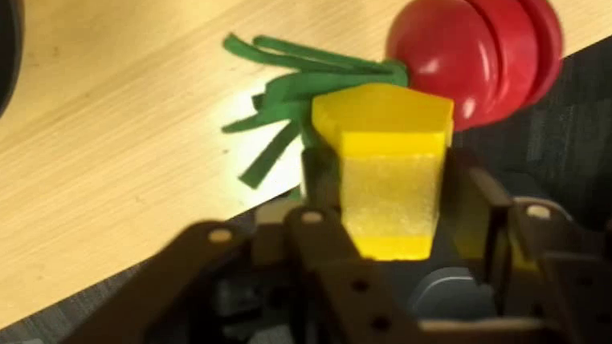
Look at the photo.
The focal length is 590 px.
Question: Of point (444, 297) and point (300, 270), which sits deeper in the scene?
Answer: Point (444, 297) is the more distant one.

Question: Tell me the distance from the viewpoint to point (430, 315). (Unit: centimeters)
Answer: I'd estimate 125.5 centimetres.

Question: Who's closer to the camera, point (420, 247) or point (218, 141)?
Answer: Point (420, 247) is closer to the camera.

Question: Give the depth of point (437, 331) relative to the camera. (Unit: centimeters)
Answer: Approximately 9.4 centimetres.

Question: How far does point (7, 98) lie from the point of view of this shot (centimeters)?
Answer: 24.7 centimetres or so.

